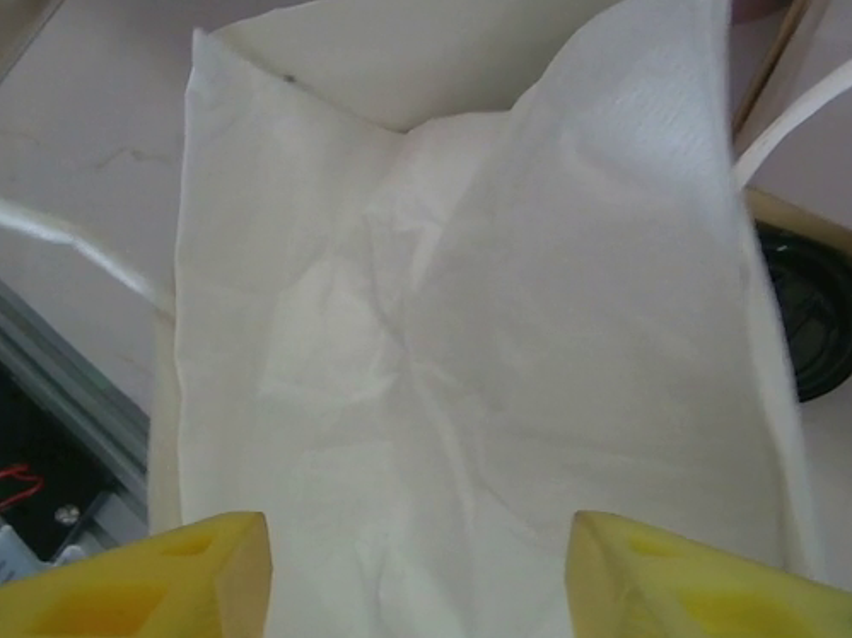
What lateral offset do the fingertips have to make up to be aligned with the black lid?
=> 8.1 inches right
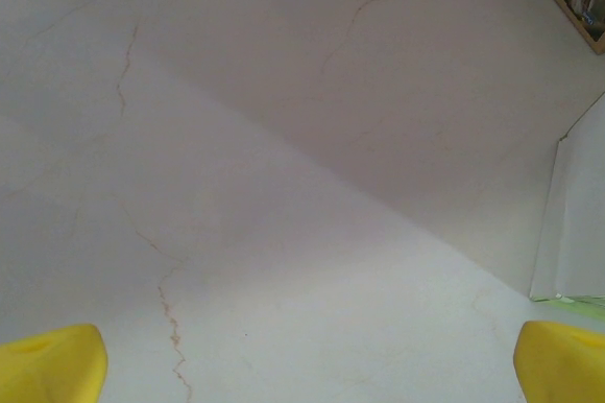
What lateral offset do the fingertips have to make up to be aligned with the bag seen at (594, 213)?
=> 5.2 inches right
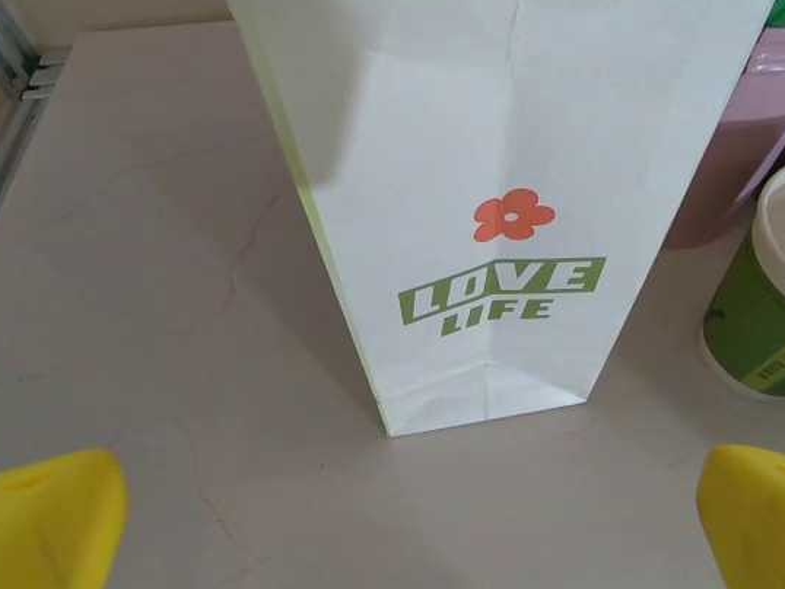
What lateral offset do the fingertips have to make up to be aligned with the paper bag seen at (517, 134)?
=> 1.1 inches right
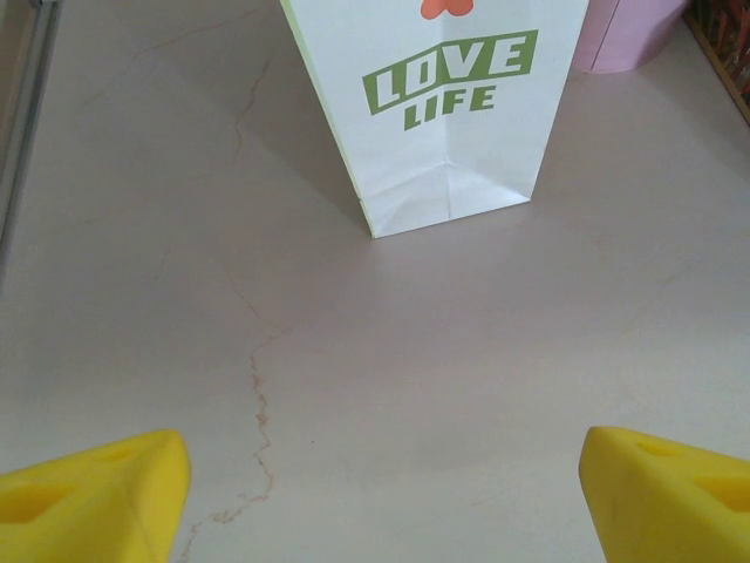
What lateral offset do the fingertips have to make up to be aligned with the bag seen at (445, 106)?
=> 1.2 inches right
